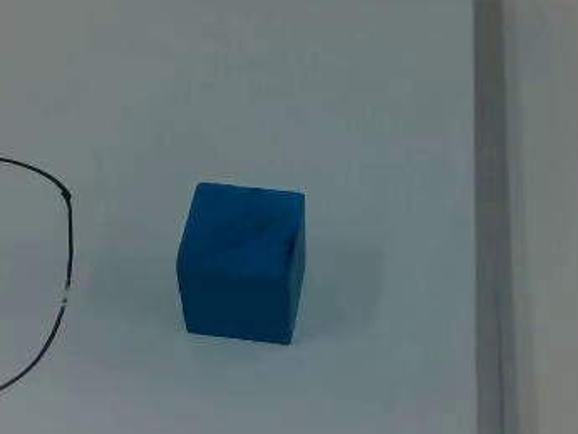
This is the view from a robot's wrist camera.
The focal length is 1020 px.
Q1. Identify the one closer to the camera: the blue cube located at column 242, row 262 or point column 518, row 243. Tell me briefly.
A1. The blue cube located at column 242, row 262.

Q2. Identify the one closer to the camera: point column 30, row 428 or point column 223, row 141. Tell me briefly.
A2. Point column 30, row 428.

Q3. Identify the one closer to the camera: point column 139, row 262 or point column 257, row 52. Tell me briefly.
A3. Point column 139, row 262.

Q4. please estimate depth for point column 12, row 210
Report lengths in cm. Tell me briefly.
A4. Maybe 52.3 centimeters.

Q5. From the viewpoint of this shot, is point column 536, row 62 under 100 centimeters away? Yes or no?
A5. Yes

Q6. Tell me how far it is between the blue cube located at column 242, row 262 and point column 223, row 141. Report lengths in cm. Tell me briefly.
A6. Looks like 14.1 centimeters.

